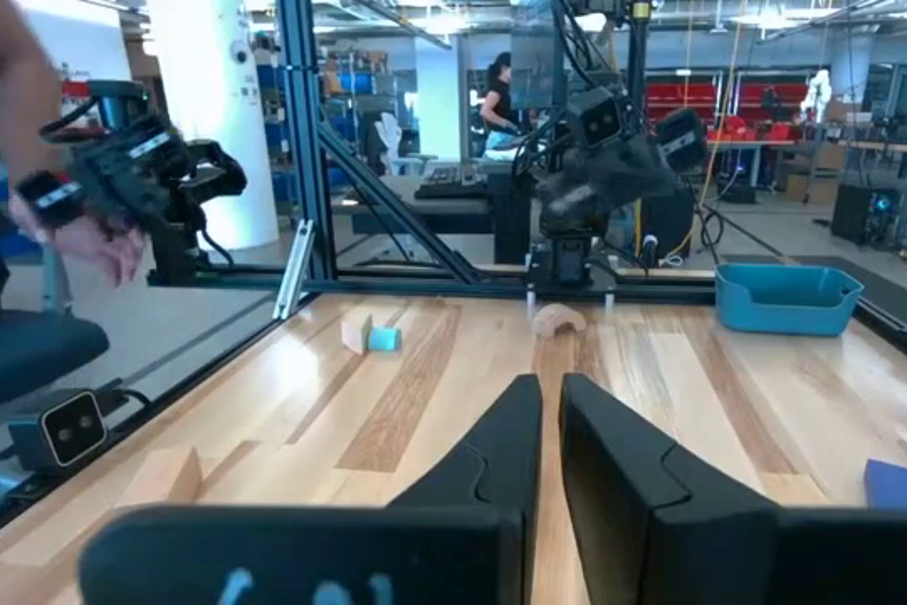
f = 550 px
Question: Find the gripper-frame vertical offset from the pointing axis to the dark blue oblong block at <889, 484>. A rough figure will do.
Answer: down by 177 millimeters

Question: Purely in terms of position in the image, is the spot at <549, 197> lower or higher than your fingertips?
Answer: higher

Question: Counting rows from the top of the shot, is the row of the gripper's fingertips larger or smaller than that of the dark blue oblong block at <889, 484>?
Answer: smaller

